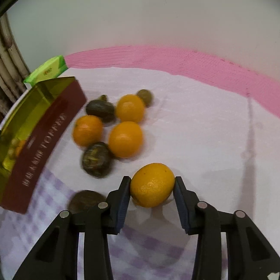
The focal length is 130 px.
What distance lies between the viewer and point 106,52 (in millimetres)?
348

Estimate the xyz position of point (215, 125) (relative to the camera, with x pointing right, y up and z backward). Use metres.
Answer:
(0.098, 0.020, -0.153)

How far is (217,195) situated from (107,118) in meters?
0.156

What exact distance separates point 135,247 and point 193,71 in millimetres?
295

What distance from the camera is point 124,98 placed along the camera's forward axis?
155mm

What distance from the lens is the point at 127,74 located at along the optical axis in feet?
0.808

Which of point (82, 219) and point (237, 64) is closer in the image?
point (82, 219)

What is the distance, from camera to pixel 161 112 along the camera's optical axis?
0.577 feet

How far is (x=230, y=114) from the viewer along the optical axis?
159 mm

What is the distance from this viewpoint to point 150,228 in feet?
0.344

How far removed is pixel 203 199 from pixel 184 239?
4.5 cm

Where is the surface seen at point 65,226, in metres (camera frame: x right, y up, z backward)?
(-0.043, -0.047, -0.053)

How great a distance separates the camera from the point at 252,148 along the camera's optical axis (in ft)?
0.407

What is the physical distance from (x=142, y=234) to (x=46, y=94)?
0.358 meters

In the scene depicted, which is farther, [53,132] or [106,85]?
[106,85]

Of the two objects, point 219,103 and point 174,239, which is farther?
point 219,103

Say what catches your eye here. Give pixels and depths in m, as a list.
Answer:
- round orange citrus fruit (153, 184): 0.094 m

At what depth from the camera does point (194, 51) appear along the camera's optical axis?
0.273m
